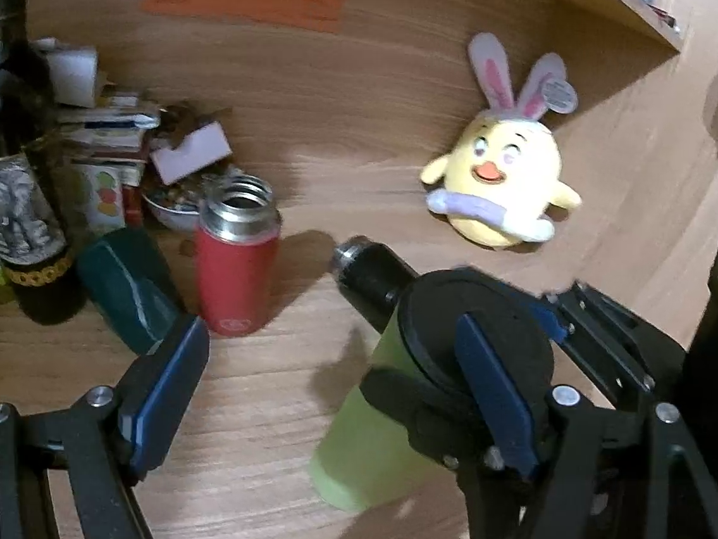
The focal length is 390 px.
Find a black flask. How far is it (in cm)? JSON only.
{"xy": [374, 284], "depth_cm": 31.8}
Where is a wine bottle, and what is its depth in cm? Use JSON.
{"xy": [13, 148], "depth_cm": 17.2}
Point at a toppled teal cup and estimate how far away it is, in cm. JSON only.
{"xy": [130, 294], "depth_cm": 24.6}
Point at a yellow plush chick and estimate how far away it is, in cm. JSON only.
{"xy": [503, 180], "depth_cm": 43.9}
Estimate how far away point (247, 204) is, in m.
0.255
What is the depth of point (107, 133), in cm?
26.8
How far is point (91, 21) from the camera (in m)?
0.295
